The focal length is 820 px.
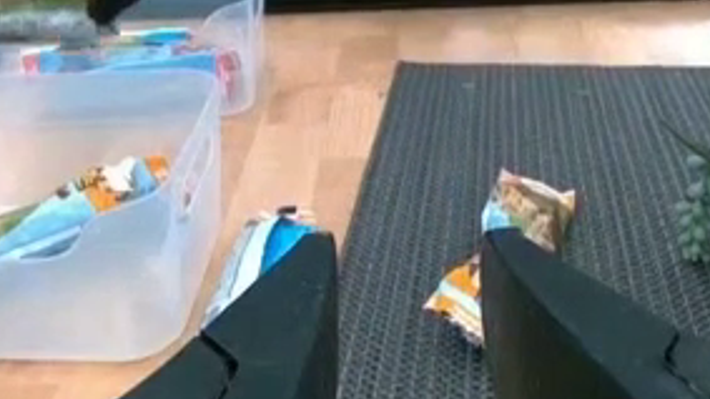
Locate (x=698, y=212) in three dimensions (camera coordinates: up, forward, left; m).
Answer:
(-0.005, 0.398, -0.165)

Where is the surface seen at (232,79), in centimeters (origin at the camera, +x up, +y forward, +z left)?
(8.7, 57.6, 8.9)

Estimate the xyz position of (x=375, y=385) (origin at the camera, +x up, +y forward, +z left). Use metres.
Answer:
(-0.075, 0.343, -0.008)

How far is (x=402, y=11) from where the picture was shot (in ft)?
2.406

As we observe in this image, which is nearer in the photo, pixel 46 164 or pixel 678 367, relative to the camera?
pixel 678 367

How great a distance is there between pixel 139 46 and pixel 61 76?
0.165 metres

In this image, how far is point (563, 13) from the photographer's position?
0.703 metres

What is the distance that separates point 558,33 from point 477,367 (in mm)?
392

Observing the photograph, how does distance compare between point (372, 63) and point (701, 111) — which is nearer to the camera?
point (701, 111)

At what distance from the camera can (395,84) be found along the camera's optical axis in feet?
1.948

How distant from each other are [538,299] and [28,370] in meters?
0.324

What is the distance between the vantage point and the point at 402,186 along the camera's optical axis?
47.2 cm

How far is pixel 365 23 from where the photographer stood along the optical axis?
71.2 centimetres

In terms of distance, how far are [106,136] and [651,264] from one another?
29.7cm

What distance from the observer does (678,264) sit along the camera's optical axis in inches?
15.73

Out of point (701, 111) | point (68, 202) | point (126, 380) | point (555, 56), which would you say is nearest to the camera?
point (126, 380)

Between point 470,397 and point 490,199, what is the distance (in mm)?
149

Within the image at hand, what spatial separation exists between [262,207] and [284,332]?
38.9 cm

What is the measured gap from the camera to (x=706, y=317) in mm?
368

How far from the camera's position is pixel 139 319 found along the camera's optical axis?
35.2 cm

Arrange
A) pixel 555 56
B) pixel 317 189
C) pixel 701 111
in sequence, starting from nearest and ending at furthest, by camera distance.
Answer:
pixel 317 189 < pixel 701 111 < pixel 555 56

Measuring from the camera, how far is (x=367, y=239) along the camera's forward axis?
43.0 centimetres

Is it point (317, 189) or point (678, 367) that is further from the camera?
point (317, 189)
